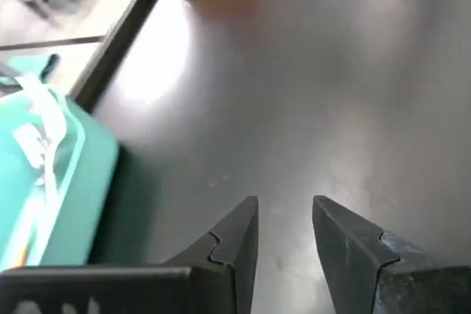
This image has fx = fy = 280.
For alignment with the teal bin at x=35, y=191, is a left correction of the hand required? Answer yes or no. Yes.
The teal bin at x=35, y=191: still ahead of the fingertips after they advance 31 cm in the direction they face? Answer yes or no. No.
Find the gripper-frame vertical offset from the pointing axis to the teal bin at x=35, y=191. Down 9.0 cm.
